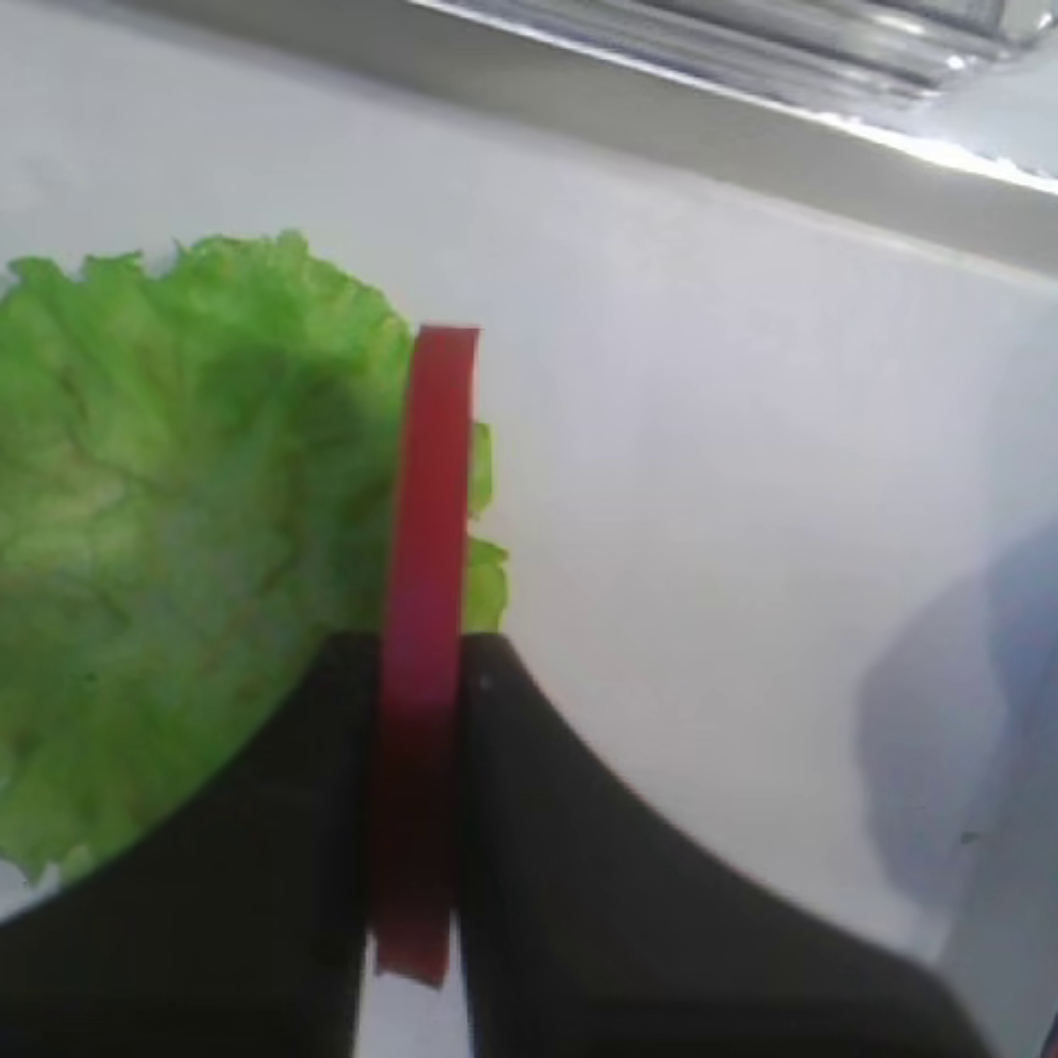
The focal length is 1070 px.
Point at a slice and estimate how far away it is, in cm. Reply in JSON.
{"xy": [435, 508], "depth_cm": 10.7}
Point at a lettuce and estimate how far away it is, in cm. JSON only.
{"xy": [109, 574], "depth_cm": 19.9}
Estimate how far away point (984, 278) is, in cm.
20.3
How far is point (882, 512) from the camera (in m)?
0.21
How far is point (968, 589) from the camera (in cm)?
21.1
